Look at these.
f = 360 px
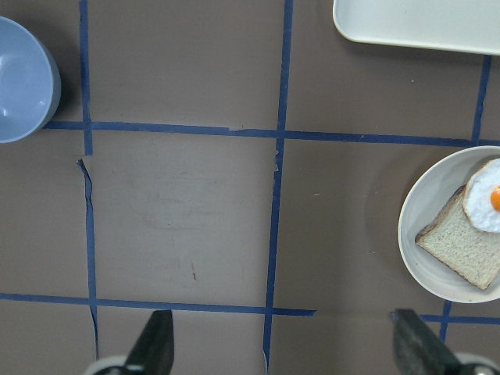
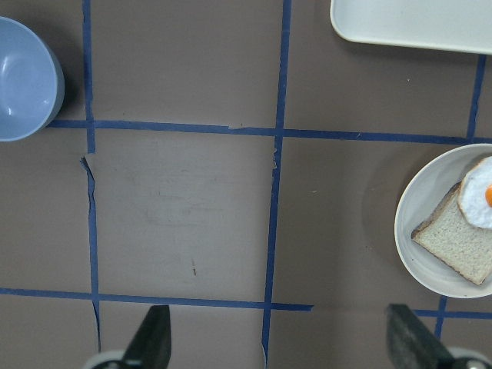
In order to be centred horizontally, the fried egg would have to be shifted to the left.
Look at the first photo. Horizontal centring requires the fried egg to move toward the left.
